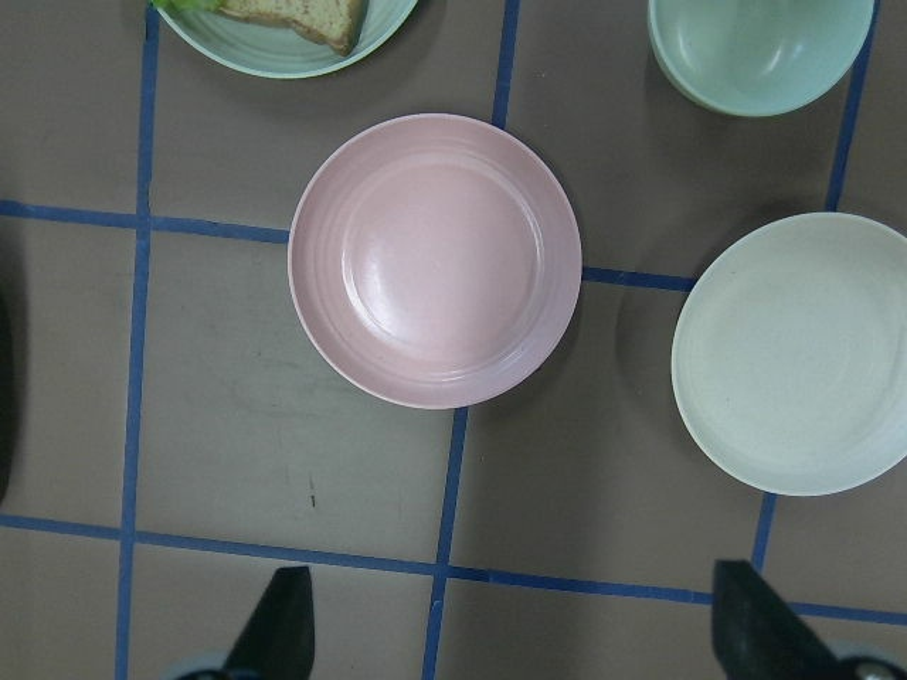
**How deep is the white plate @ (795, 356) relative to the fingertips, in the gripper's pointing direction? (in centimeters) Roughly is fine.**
about 32 centimeters

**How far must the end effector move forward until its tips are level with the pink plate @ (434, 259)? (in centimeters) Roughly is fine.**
about 32 centimeters

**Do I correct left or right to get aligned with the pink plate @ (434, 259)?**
left

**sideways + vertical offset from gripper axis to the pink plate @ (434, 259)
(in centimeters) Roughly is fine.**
left 3 centimeters, up 8 centimeters

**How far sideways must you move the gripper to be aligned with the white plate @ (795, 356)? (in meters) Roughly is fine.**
right 0.23 meters

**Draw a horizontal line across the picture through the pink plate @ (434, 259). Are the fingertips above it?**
no

